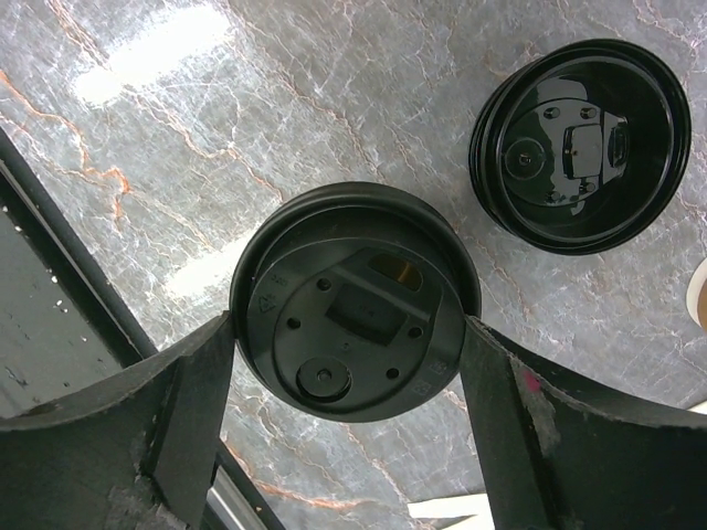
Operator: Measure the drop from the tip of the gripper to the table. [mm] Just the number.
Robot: 96
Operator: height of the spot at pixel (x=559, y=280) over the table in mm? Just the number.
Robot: 0
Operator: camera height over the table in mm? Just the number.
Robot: 230
